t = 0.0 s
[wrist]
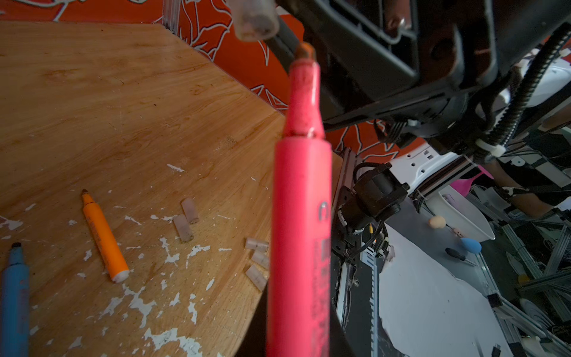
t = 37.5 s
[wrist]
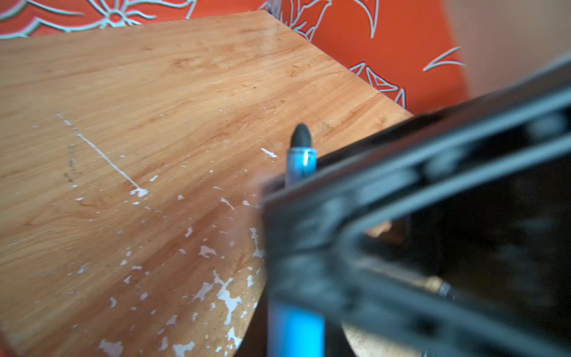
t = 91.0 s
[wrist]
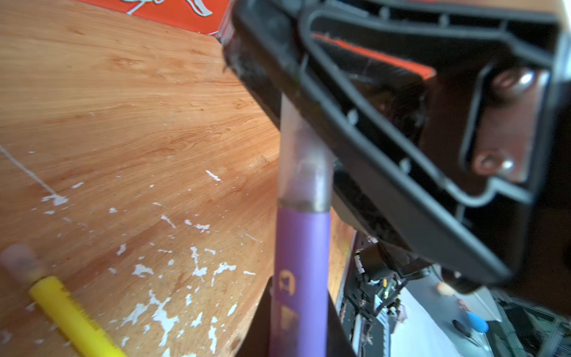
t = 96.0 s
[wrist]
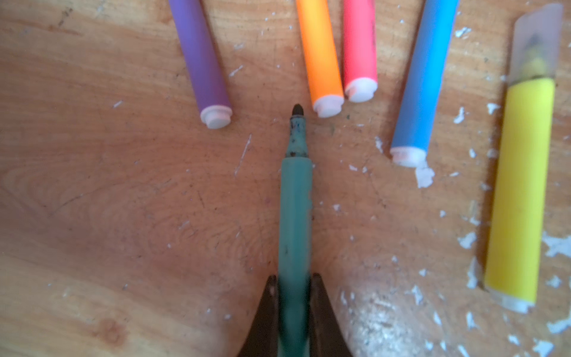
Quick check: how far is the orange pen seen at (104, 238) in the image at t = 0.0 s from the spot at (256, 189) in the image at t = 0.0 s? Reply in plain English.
The direct distance between the orange pen seen at (104, 238) in the image at t = 0.0 s and the spot at (256, 189) in the image at t = 0.0 s works out to 22.7 centimetres.
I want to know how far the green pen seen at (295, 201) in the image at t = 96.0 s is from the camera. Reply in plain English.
The green pen seen at (295, 201) in the image at t = 96.0 s lies at roughly 8.6 centimetres from the camera.
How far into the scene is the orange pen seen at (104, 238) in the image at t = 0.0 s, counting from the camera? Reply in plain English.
From the lens, the orange pen seen at (104, 238) in the image at t = 0.0 s is about 23.1 centimetres away.
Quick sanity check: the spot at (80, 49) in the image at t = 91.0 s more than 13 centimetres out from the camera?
yes
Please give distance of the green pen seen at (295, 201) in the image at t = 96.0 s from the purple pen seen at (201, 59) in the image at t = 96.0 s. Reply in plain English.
The real-world distance between the green pen seen at (295, 201) in the image at t = 96.0 s and the purple pen seen at (201, 59) in the image at t = 96.0 s is approximately 8.0 centimetres.
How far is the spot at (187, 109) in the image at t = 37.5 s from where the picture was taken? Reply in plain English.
Along the camera's viewing axis, the spot at (187, 109) in the image at t = 37.5 s is 33.3 centimetres out.
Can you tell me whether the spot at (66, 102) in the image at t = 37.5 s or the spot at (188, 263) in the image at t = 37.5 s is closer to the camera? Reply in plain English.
Weighing the spot at (66, 102) in the image at t = 37.5 s against the spot at (188, 263) in the image at t = 37.5 s for camera distance, the nearer is the spot at (188, 263) in the image at t = 37.5 s.
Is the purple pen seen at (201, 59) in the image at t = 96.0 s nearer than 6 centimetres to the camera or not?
no
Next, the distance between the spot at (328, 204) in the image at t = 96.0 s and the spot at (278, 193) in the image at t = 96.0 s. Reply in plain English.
Taking depth into account, the spot at (328, 204) in the image at t = 96.0 s and the spot at (278, 193) in the image at t = 96.0 s are 2.6 centimetres apart.
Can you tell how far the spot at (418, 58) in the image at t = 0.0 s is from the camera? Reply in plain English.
The camera's distance to the spot at (418, 58) in the image at t = 0.0 s comes out to 8.5 centimetres.
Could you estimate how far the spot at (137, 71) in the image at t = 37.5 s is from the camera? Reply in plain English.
In camera coordinates, the spot at (137, 71) in the image at t = 37.5 s has a depth of 35.3 centimetres.
